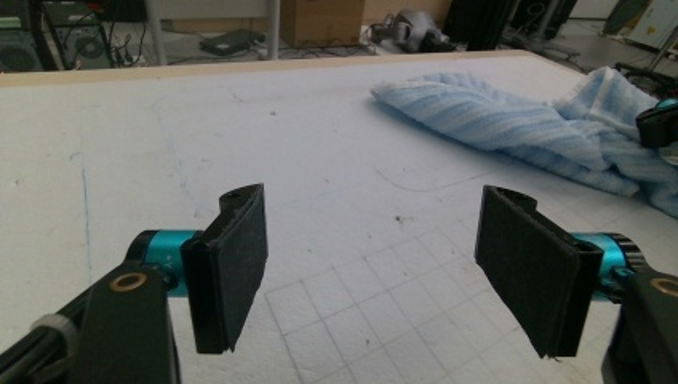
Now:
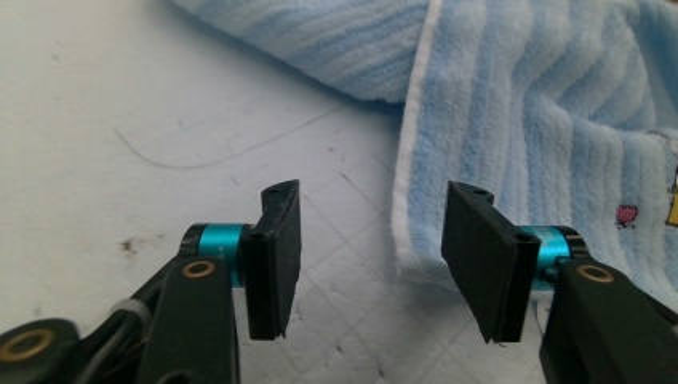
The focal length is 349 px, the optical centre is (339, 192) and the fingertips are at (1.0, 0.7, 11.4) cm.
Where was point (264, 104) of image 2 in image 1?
[446, 165]
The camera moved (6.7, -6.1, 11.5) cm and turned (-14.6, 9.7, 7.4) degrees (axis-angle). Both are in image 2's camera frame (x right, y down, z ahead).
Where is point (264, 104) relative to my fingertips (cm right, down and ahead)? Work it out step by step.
Match in image 1: (446, 165)
Lens distortion: small
Without the rotation = (446, 165) rotated by (14.6, -9.7, -7.4) degrees = (378, 64)
Disparity in x = 378 - 264 = 114 px
Pixels from centre = 378 - 339 = 39 px
Depth = (focal length × move right - pixels from centre × move ahead) / disparity = (349 × 6.7 - 39 × 11.5) / 114 = (2338.3 - 448.5) / 114 = 1889.8 / 114 = 16.6 cm
Right of the camera = (x - centre x) × depth / focal length = (264 - 339) × 16.6 / 349 = -3.6 cm
Down from the camera = (y - centre y) × depth / focal length = (104 - 192) × 16.6 / 349 = -4.2 cm
Offset = (right, down, depth) - fingertips = (-3.6, -4.2, 16.6) - (1.0, 0.7, 11.4) = (-4.6, -4.9, 5.2) cm
Between the fingers? no
